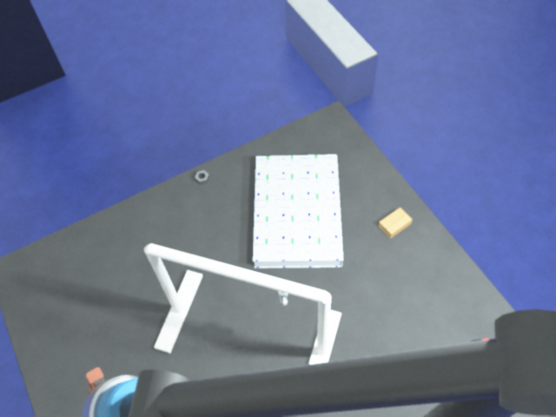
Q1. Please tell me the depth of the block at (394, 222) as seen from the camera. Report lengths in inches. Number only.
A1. 46.2

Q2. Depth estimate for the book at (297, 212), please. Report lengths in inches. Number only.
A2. 46.5

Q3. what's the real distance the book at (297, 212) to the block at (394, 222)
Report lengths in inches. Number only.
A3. 7.6

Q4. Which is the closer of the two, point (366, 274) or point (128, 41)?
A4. point (366, 274)

